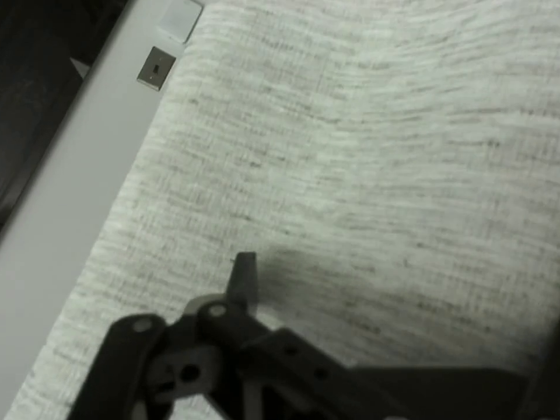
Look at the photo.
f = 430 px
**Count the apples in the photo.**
None

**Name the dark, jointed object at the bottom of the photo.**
It is part of the robot's gripper.

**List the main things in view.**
Robot gripper, pale woven fabric, grey surface, small metal plate

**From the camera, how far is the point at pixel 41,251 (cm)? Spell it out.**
one hundred thirteen centimetres

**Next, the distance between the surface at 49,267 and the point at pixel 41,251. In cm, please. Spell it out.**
five centimetres

